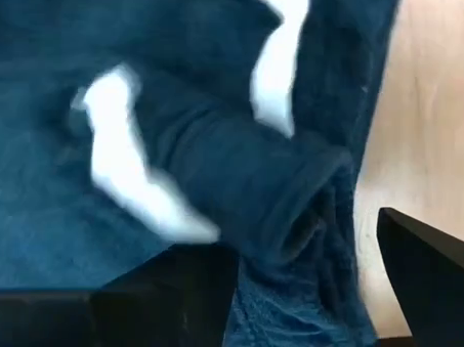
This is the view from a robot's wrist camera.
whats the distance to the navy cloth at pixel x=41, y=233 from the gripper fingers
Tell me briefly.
The distance separating the navy cloth at pixel x=41, y=233 from the fingertips is 0.088m.
